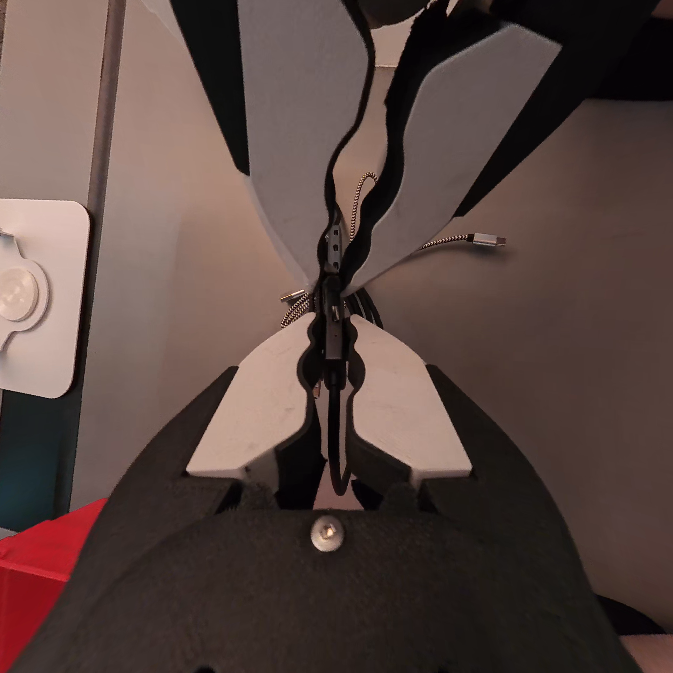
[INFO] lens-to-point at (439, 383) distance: 3.4 in.
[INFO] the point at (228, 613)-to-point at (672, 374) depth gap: 6.8 in.
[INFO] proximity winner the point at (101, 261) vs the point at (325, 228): The point at (325, 228).
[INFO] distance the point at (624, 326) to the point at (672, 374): 1.9 in.
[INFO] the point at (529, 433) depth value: 9.2 in.
